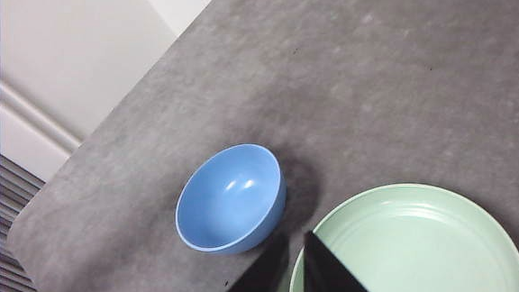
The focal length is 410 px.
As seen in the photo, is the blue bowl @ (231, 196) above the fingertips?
Yes.

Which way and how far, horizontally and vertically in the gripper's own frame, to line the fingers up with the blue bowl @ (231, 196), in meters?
It's 0.080 meters left and 0.171 meters down.

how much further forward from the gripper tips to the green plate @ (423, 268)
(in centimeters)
About 19.6 centimeters.

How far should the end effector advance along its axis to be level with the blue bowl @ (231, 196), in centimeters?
Still 35.3 centimeters.

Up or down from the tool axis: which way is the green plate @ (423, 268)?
Move the gripper down.

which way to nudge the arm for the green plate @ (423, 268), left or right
Hmm, right.

